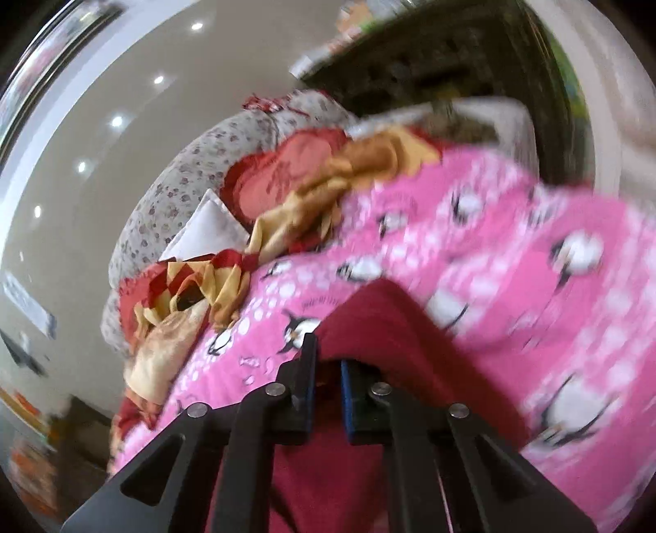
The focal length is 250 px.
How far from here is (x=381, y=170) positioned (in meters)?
0.318

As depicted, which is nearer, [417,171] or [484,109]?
[417,171]

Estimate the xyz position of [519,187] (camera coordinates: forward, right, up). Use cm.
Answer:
(26.1, 26.5, 12.2)

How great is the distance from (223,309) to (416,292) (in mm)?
224

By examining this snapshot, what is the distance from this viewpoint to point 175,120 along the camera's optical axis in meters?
0.779

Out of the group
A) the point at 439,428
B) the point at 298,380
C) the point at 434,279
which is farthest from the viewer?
the point at 434,279

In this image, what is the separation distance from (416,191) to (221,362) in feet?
1.022

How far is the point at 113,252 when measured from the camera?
0.720 meters

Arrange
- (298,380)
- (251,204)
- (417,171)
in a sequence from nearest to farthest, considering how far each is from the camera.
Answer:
1. (298,380)
2. (417,171)
3. (251,204)

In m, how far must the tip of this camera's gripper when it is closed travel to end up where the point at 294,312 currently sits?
0.109

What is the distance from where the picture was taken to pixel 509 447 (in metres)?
0.044

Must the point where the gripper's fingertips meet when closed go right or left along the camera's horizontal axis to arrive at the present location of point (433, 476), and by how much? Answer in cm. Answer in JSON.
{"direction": "right", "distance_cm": 2.3}

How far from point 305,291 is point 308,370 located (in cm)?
15.9

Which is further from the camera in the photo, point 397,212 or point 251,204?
point 251,204

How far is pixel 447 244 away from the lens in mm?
265

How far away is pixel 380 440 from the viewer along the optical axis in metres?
0.064

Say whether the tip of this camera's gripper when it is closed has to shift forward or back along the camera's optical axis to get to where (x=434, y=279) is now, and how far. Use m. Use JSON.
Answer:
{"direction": "forward", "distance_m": 0.081}

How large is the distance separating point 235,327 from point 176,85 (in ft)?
3.795

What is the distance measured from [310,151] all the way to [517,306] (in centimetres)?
66.4

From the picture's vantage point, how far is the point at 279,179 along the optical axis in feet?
2.225

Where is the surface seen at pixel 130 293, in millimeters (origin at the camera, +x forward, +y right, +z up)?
(621, -631, -57)

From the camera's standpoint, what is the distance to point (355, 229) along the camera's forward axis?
38.0 cm

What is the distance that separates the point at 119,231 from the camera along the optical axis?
2.625ft

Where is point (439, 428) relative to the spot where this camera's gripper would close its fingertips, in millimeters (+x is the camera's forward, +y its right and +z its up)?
(-69, 32, -10)

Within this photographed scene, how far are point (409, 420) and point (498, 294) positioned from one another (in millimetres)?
139

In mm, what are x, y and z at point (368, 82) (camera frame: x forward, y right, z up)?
(764, 156, 755)

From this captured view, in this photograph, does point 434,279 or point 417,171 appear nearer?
point 434,279
